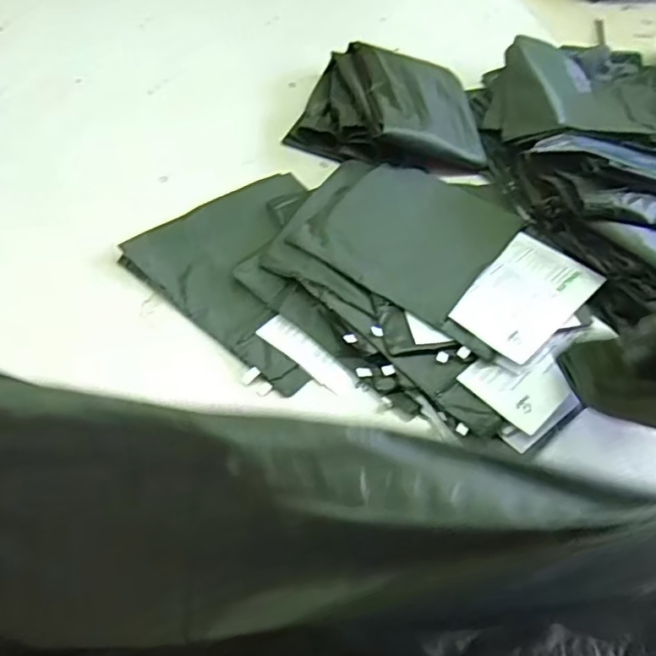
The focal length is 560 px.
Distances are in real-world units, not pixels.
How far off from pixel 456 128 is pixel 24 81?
0.732 metres

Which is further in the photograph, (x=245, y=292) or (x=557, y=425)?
(x=245, y=292)

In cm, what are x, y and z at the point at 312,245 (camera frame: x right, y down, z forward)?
(-2.0, -10.7, 72.6)

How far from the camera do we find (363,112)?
34.21 inches

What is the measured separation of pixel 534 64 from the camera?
3.290 ft

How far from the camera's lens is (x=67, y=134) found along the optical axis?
86.6 centimetres

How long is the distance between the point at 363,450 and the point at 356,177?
0.720 meters

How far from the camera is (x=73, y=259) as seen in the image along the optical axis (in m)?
0.735

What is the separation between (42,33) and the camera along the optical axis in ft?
3.402

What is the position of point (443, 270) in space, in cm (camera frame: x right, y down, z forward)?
(14.9, -7.4, 72.1)

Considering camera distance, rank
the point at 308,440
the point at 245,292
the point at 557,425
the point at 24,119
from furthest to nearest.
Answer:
the point at 24,119
the point at 245,292
the point at 557,425
the point at 308,440

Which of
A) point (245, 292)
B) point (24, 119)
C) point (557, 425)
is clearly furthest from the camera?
point (24, 119)

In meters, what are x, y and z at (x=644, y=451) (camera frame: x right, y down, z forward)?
(0.355, 0.138, 0.627)

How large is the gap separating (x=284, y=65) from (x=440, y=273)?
587 mm

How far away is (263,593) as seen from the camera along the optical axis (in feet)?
0.626

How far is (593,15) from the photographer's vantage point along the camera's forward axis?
1304 mm

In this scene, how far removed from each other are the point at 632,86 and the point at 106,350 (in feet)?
3.370

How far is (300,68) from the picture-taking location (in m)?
1.047

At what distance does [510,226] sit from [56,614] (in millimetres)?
739

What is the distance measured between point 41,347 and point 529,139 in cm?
76.1

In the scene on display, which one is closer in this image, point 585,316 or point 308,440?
point 308,440

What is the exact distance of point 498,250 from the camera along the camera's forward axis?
29.70 inches

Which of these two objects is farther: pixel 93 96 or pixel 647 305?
pixel 93 96
